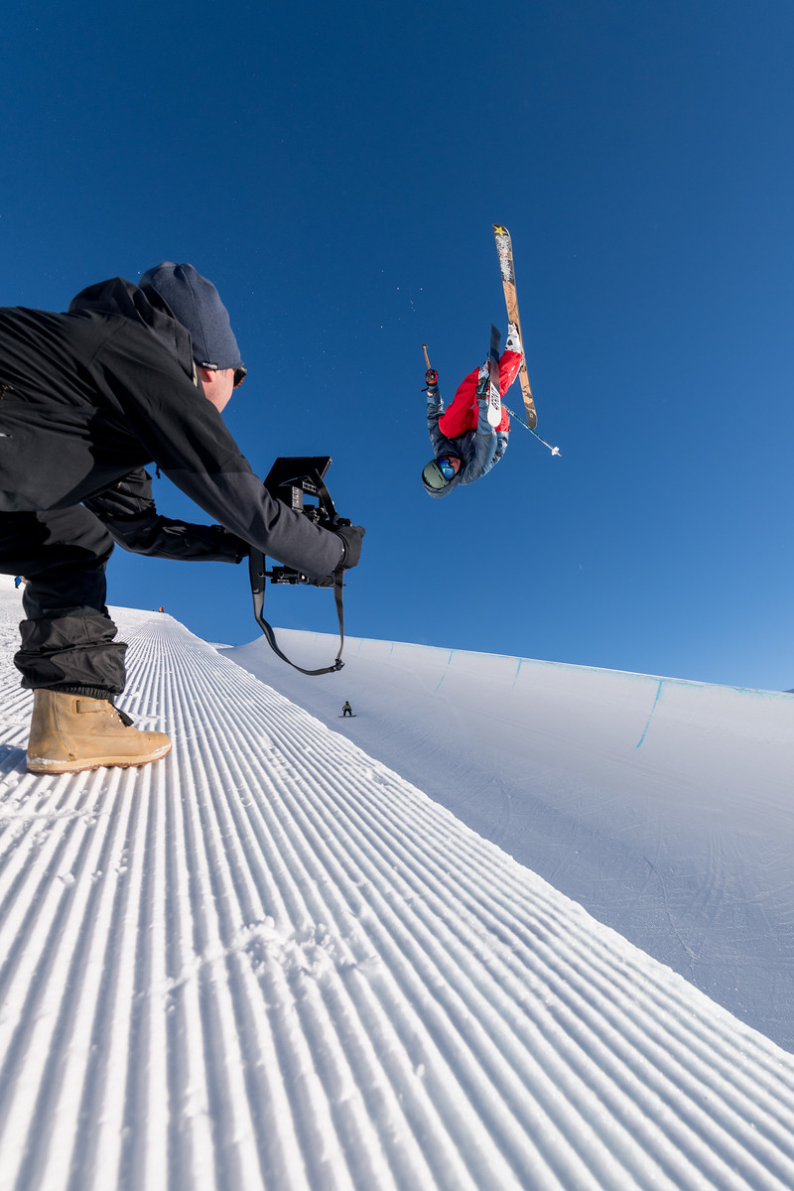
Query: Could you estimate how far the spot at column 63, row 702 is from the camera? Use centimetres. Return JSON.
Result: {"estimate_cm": 117.5}
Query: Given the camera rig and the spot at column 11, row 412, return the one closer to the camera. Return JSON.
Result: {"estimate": "spot at column 11, row 412"}
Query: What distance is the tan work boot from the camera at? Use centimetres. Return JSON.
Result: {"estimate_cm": 118.9}
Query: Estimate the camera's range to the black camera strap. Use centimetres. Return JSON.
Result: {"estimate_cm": 132.0}
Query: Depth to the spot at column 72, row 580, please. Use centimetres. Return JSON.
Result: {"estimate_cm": 125.1}
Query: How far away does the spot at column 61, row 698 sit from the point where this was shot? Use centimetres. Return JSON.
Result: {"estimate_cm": 117.6}
